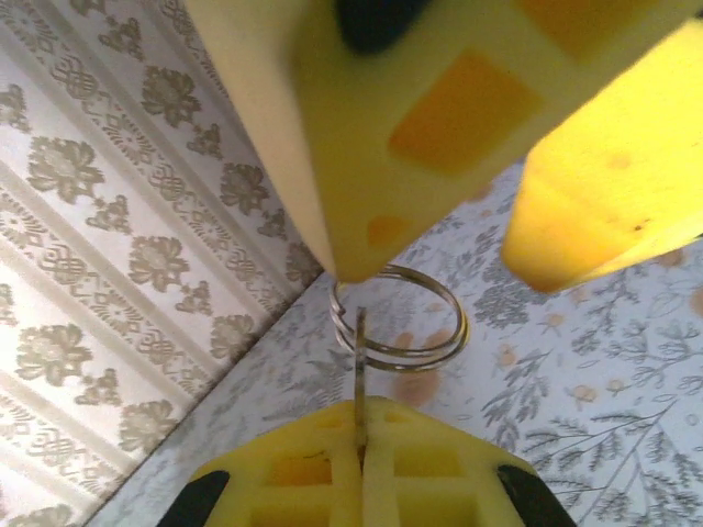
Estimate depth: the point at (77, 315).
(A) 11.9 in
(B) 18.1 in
B
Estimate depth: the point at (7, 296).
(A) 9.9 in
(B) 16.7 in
B
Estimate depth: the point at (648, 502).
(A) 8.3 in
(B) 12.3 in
A
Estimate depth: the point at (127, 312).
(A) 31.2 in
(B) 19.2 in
B
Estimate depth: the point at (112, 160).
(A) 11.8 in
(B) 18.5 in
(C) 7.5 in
B
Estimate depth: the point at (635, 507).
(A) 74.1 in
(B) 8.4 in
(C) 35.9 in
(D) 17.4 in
B
